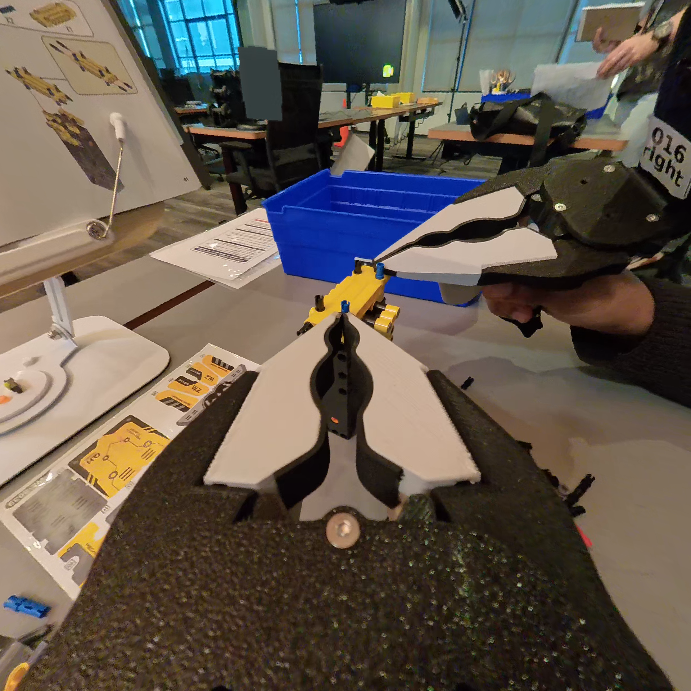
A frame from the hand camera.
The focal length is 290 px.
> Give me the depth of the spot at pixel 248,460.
0.068 m.
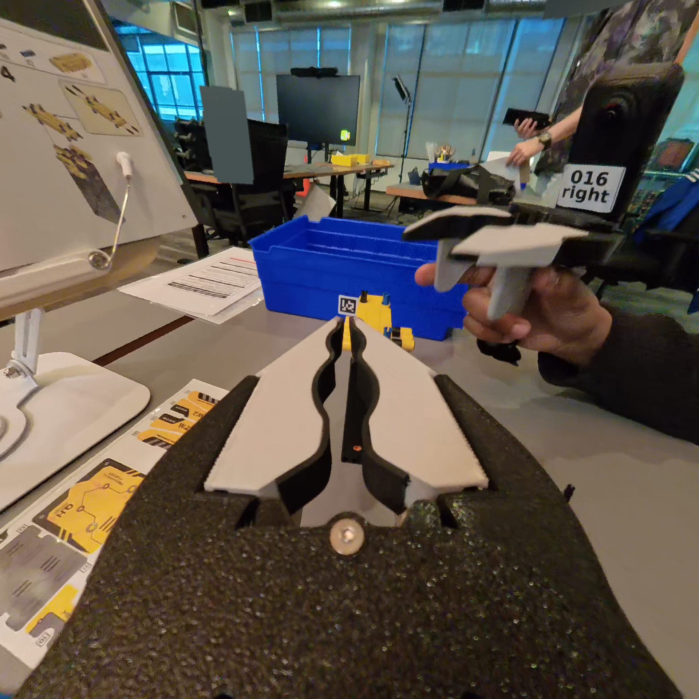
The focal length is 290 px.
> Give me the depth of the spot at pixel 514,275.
0.176 m.
